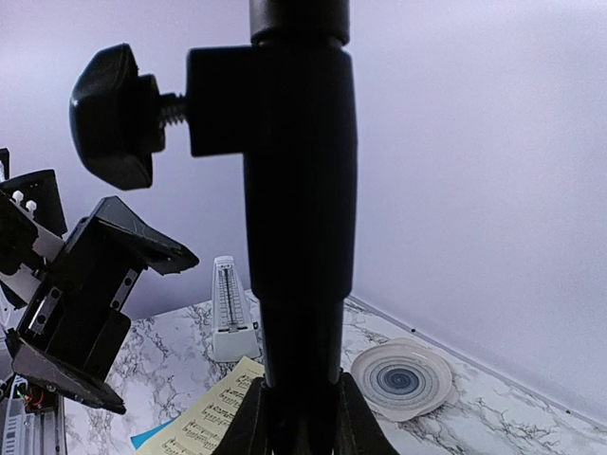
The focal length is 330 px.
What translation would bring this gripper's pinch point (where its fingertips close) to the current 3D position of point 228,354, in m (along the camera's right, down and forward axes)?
(-0.134, 0.200, 0.506)

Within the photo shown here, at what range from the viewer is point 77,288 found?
6.87 inches

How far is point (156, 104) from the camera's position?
64 mm

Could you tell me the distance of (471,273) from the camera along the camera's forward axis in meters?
0.56

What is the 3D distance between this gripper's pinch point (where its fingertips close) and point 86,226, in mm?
173

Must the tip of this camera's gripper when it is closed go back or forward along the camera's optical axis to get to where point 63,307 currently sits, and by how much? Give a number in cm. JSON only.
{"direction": "forward", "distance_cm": 7.7}

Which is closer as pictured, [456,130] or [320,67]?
[320,67]

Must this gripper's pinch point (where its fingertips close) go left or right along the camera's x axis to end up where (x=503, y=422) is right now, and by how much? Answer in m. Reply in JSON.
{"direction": "right", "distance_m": 0.337}

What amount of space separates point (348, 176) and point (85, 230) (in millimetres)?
187

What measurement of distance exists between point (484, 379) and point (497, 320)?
115 millimetres

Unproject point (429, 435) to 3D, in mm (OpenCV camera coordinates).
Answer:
(204, 321, 400)

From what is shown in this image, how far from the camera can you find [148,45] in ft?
2.12

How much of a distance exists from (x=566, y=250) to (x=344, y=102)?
543 mm

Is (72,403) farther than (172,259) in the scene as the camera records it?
Yes

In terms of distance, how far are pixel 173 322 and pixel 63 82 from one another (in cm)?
62.6

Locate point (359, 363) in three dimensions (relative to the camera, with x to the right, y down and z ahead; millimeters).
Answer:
(121, 260, 571)

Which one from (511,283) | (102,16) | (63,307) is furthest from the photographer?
(102,16)

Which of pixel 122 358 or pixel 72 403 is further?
pixel 122 358

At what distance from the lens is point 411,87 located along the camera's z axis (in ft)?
1.98

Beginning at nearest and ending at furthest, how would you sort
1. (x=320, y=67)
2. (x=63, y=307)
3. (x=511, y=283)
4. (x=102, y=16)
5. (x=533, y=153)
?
(x=320, y=67)
(x=63, y=307)
(x=533, y=153)
(x=511, y=283)
(x=102, y=16)

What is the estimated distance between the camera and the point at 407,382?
0.51m

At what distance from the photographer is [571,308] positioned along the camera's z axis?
395 millimetres

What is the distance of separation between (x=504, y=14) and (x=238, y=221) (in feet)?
2.61

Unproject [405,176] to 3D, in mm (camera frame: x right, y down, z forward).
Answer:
(234, -104, 667)

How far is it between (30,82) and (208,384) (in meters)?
0.75

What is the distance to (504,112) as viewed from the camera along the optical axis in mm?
453

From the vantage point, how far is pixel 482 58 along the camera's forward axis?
45.8cm
